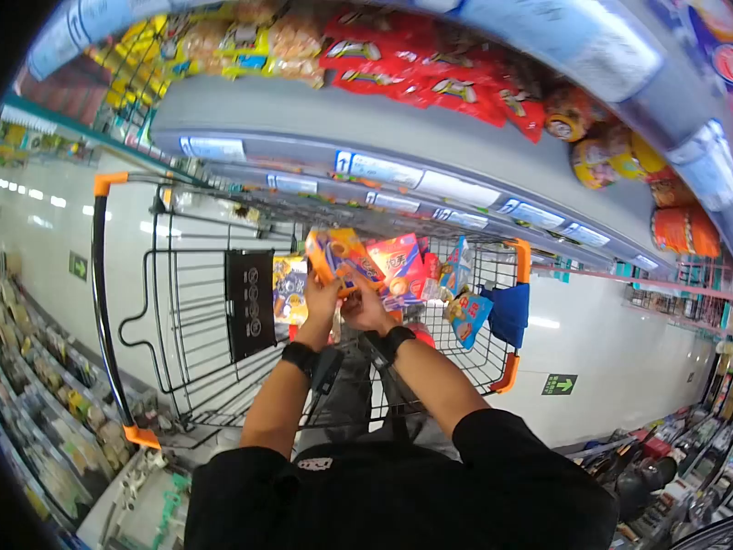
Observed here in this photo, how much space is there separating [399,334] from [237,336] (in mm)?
345

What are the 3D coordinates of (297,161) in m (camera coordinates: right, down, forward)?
(-0.089, -0.140, 0.326)

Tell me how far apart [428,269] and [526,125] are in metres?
0.410

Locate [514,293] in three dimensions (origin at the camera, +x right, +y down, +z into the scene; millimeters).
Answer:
(284, 36, 493)

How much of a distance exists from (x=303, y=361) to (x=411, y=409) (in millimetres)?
328

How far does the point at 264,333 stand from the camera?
63.6cm

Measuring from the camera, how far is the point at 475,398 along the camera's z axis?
343mm

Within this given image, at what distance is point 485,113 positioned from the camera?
26.1 centimetres

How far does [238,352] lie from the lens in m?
0.554

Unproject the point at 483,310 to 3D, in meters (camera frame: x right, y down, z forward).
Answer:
(0.258, 0.079, 0.585)

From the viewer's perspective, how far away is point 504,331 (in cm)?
52.8

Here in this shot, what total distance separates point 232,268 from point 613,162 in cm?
65.6

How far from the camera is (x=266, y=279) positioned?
648 mm

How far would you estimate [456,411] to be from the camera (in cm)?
33.7

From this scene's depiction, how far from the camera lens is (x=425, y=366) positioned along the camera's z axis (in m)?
0.419

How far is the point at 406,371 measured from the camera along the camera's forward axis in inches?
16.99
